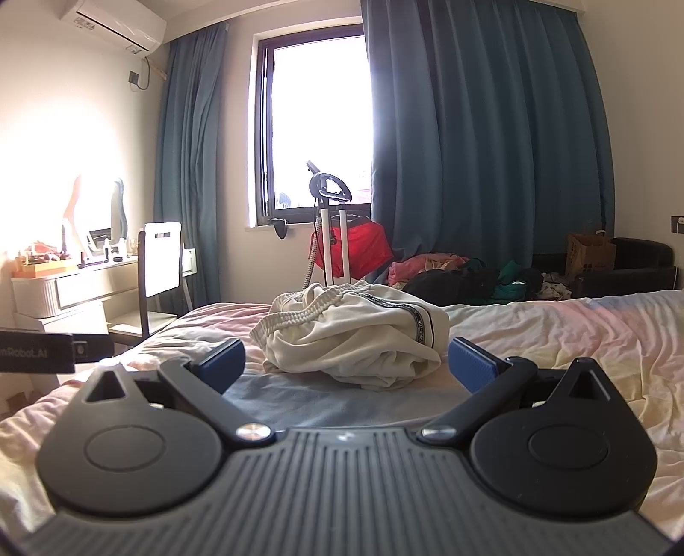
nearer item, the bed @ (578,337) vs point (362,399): Point (362,399).
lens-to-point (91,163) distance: 1.33 m.
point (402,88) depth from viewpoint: 1.62 m.
